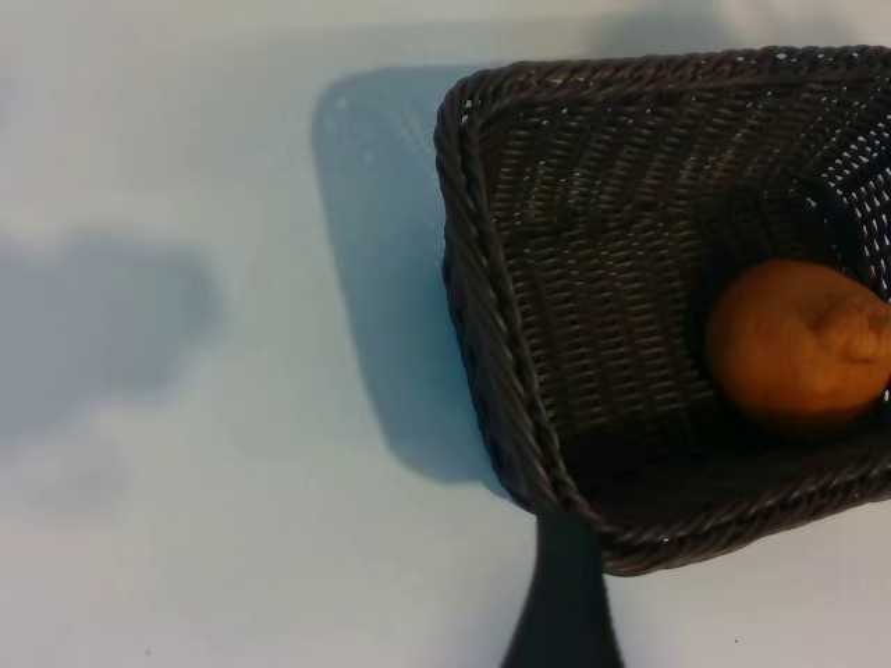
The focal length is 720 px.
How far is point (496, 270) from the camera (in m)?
0.294
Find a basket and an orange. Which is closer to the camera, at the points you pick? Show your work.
Basket: pixel (481, 279), depth ~ 29.3 cm
Orange: pixel (794, 341), depth ~ 35.8 cm
Comparison: 29.3 < 35.8
Closer to the camera: basket
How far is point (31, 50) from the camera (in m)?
0.345
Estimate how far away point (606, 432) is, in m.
0.379
